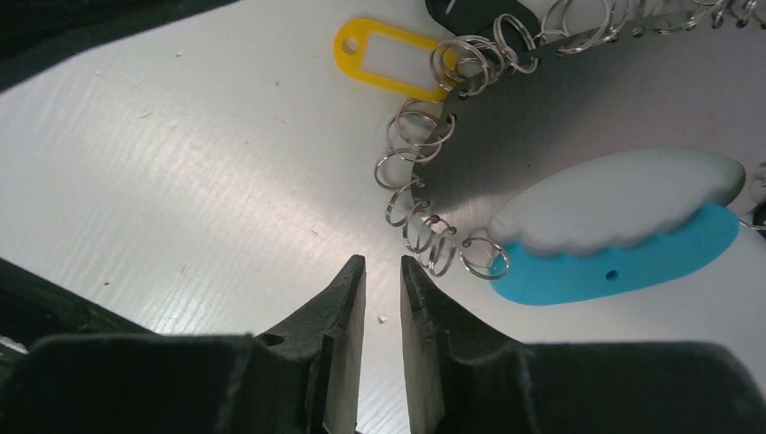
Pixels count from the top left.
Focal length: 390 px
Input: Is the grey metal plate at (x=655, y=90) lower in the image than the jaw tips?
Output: No.
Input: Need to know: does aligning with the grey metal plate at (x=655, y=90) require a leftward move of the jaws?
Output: No.
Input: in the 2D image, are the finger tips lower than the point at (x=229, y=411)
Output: No.
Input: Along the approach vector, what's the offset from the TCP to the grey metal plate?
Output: Something like 5.5cm.
